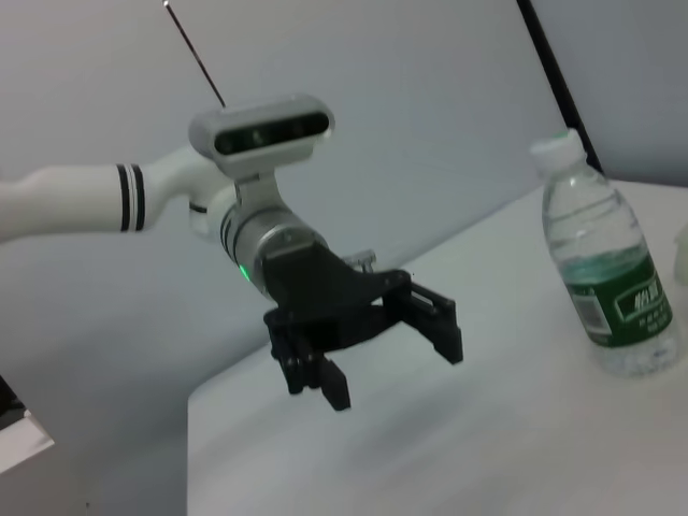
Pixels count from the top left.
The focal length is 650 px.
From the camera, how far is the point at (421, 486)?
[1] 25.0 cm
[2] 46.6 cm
2
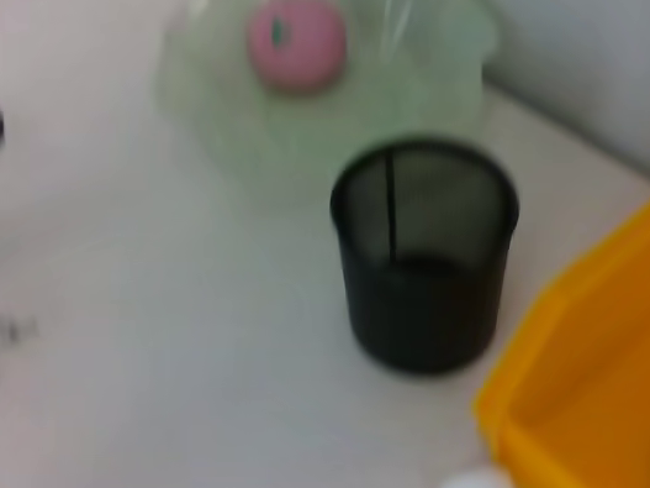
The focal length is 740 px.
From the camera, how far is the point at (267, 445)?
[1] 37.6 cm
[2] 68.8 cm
1
